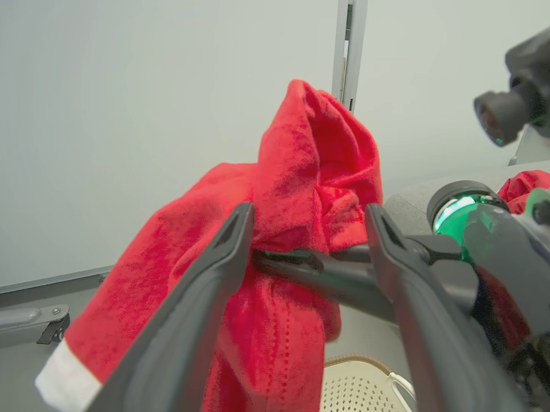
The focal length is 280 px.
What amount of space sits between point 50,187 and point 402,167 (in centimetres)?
103.5

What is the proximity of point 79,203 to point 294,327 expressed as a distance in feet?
2.468

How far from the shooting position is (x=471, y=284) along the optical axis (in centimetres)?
8.7

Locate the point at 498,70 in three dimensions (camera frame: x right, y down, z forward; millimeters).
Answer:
(827, -504, 927)

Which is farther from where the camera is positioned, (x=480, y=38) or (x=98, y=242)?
(x=480, y=38)

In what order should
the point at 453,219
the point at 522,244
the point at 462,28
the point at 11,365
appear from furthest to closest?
the point at 462,28, the point at 11,365, the point at 453,219, the point at 522,244

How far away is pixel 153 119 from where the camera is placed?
0.658m

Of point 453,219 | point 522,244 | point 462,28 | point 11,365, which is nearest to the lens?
point 522,244

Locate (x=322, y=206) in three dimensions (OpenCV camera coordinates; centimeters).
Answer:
(2.1, 0.0, 12.1)

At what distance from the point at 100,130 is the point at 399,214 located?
0.685 meters

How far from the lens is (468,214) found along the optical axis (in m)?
0.133

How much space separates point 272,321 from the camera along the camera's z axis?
0.105 metres

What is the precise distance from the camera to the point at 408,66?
0.804 m

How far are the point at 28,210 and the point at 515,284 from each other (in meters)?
0.859

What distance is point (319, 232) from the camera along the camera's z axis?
0.368 ft

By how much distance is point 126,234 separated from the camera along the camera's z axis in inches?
30.05

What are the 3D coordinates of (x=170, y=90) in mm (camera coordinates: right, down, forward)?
(-236, -263, 642)

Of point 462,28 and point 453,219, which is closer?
point 453,219

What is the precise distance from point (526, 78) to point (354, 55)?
0.779 metres

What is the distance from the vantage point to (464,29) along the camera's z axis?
2.657 ft

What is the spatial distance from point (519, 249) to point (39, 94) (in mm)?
771

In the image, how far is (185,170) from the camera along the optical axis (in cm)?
73.8
